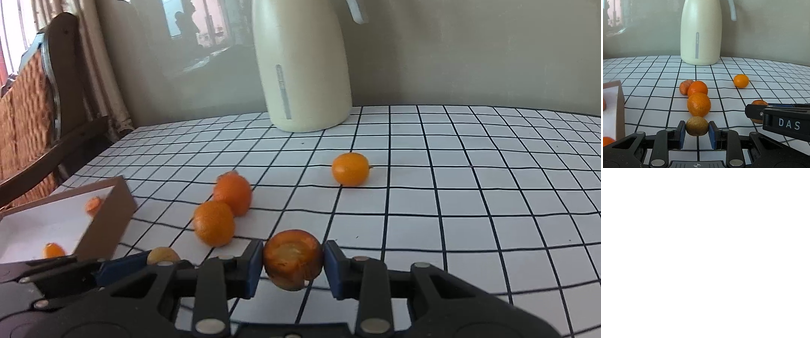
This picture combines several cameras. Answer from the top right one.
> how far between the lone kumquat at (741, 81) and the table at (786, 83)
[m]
~0.179 m
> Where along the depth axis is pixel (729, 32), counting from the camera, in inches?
~19.6 in
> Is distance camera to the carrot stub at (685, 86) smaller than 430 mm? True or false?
True
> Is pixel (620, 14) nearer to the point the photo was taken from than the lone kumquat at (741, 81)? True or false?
False
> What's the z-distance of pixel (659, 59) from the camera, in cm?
~44.6 cm
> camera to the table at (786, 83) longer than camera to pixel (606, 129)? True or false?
True
